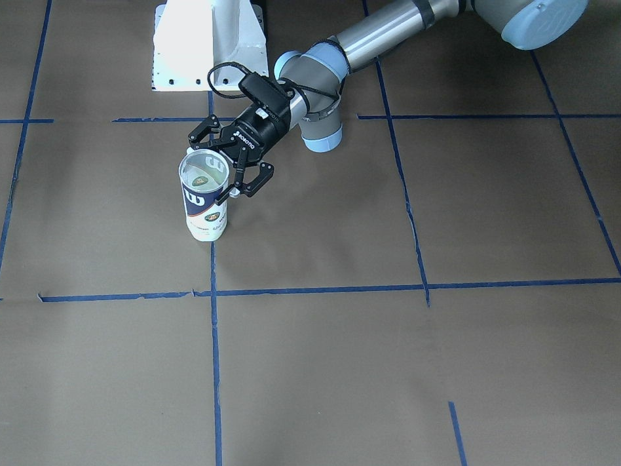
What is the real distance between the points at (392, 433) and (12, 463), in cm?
61.1
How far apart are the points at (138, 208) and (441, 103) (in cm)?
72.9
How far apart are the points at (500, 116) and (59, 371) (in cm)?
106.5
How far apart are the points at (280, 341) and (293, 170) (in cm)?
36.0
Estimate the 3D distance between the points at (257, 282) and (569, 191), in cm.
70.0
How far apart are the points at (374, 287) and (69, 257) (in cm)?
57.5
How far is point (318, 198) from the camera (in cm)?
92.4
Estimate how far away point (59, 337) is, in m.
0.788
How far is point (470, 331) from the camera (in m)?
0.820
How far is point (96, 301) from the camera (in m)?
0.817
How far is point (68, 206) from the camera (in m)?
0.890
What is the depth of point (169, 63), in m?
1.035
